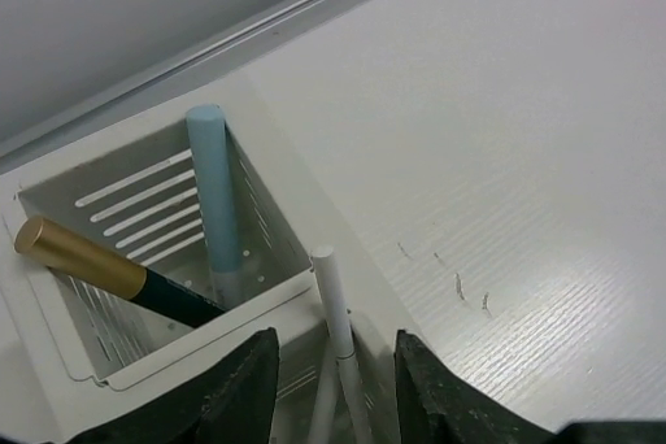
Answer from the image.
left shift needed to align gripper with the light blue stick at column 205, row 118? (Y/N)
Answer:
Y
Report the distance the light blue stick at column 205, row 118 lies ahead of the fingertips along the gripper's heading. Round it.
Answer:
about 7 cm
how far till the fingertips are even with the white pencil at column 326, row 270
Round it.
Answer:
about 1 cm
